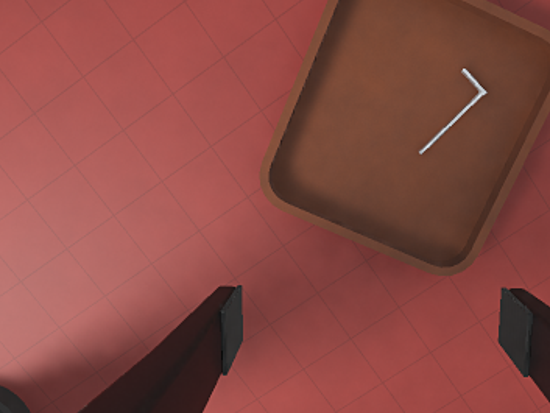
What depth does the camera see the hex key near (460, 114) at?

40.4 cm

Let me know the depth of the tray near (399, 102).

41.3 cm

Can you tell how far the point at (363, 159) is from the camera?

42.4 cm

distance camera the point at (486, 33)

39.5 cm

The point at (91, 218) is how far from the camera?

46.5 cm

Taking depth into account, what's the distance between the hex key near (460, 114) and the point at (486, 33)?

6.6 cm

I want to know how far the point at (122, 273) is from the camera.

47.0 cm

